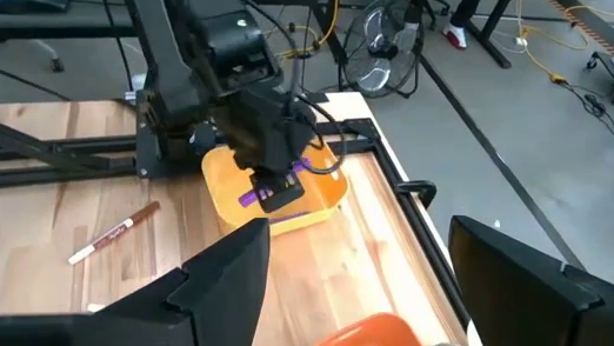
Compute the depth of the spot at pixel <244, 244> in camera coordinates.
0.09 m.
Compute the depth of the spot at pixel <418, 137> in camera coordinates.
2.13 m.
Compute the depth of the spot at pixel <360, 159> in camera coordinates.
0.74 m.
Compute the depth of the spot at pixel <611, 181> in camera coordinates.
2.18 m.
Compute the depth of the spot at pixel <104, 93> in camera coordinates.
1.94 m.
